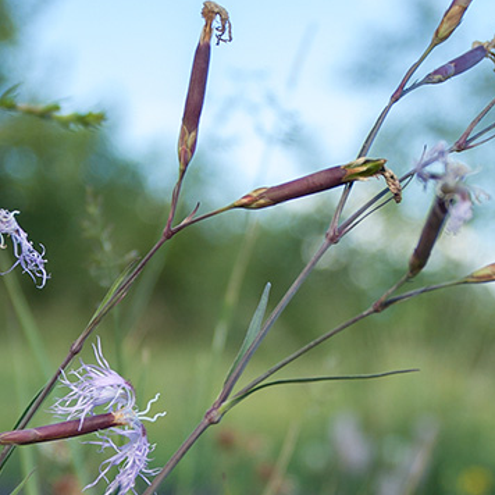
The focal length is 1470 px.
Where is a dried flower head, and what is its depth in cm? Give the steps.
Pixel: (118, 437)
Edge pixels: (93, 345), (134, 492)
Apparent size = sqrt((134 - 93)^2 + (492 - 345)^2) = 153 px
True size: about 2.7 cm
Depth = focal length * true size / apparent size = 1470 * 2.7 / 153 = 25.9 cm
